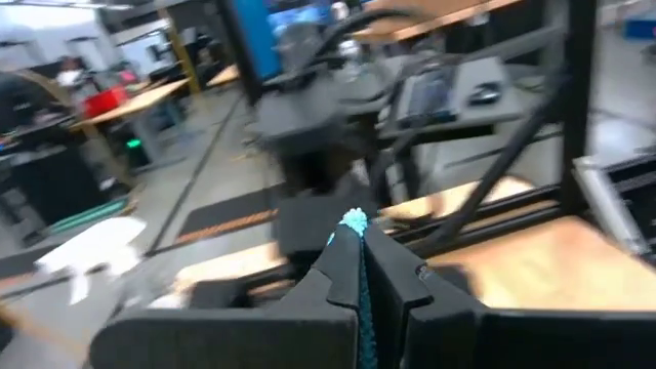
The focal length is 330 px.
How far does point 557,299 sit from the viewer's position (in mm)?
429

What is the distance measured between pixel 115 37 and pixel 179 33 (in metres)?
0.836

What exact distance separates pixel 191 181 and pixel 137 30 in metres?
2.647

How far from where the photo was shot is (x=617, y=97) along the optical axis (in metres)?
2.567

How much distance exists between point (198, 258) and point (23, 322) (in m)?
1.273

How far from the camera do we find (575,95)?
0.459 meters

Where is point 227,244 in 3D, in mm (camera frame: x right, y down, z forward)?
(-718, 393, 2301)

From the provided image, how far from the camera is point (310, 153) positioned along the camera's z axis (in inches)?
9.61

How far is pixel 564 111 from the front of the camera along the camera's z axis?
475mm

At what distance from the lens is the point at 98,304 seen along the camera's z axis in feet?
7.127

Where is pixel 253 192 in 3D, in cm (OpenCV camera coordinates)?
(-67.9, 3.9, 293.6)

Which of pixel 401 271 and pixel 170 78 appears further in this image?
pixel 170 78

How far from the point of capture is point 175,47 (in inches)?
189.96

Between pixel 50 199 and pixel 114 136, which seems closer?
pixel 50 199

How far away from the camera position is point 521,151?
48.4 cm

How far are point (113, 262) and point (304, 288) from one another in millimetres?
377

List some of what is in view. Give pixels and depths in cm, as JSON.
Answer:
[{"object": "blue towel", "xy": [355, 221], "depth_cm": 10.4}]

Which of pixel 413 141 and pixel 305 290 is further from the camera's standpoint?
pixel 413 141
